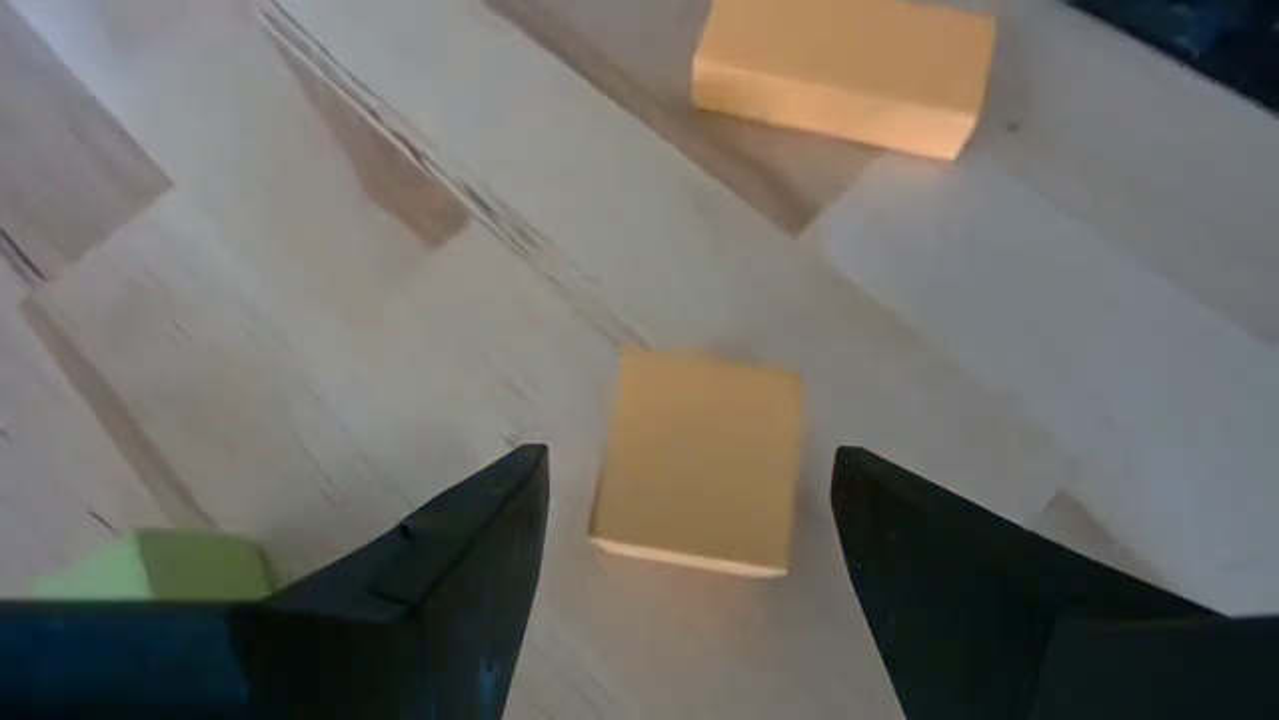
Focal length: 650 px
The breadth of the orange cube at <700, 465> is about 2.9 cm.
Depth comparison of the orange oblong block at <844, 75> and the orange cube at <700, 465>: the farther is the orange oblong block.
